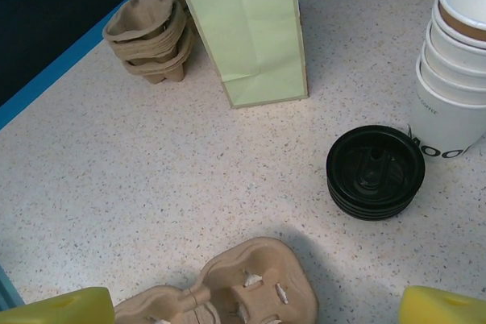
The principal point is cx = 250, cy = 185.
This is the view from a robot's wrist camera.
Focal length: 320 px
Input: Using the camera's axis convention (x right, y down, z forward), give the vector in millimetres that goes from the gripper's fingertips to the black lid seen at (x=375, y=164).
Output: [125, -56, 225]
Input: What move, in millimetres along the camera axes (x right, y down, z forward), would bring the gripper's fingertips exactly to the cup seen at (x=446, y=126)?
Output: [176, -88, 190]
